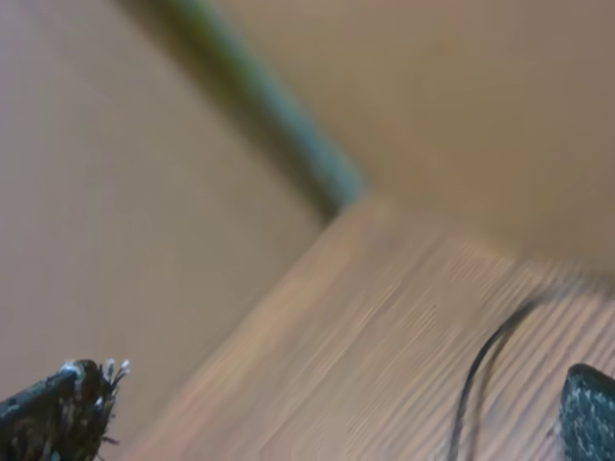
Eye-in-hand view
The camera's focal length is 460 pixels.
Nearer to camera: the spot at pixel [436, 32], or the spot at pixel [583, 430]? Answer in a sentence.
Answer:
The spot at pixel [583, 430] is closest.
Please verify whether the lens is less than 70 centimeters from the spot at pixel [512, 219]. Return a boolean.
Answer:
True
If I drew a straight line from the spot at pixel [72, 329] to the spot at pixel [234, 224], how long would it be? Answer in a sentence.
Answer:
They're about 19.4 centimeters apart.
